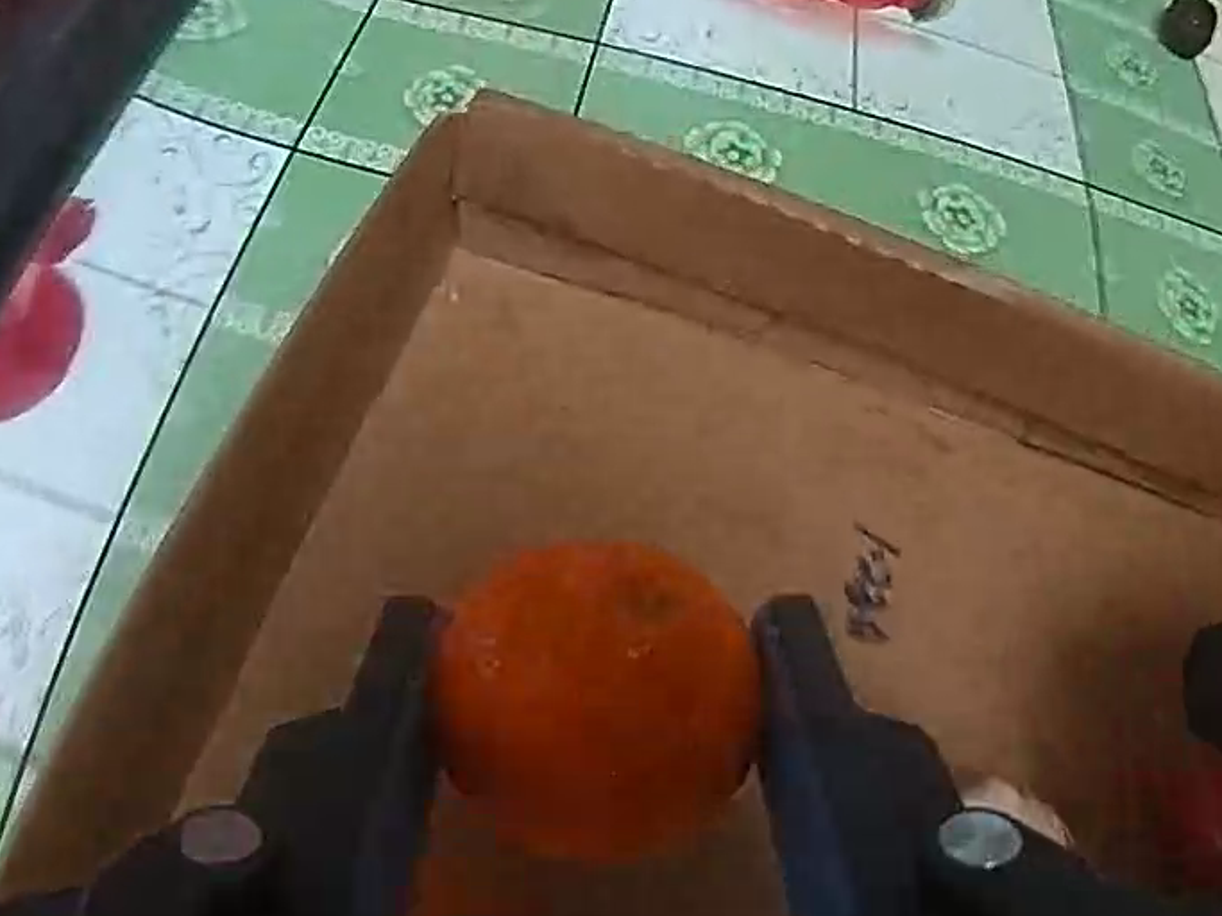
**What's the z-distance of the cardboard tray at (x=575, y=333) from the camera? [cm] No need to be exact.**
22 centimeters

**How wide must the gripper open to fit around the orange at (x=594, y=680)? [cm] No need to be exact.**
3 centimeters

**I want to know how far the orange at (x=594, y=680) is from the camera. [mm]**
101 millimeters

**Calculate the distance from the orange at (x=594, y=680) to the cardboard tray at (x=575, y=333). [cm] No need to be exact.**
12 centimeters

